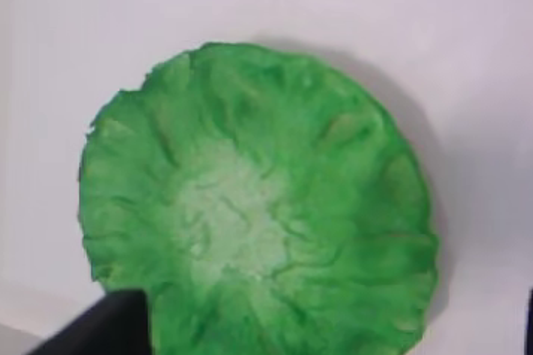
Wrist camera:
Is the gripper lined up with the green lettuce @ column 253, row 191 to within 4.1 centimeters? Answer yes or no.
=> Yes.
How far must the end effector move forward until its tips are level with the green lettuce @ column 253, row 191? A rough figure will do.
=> About 10 centimeters.
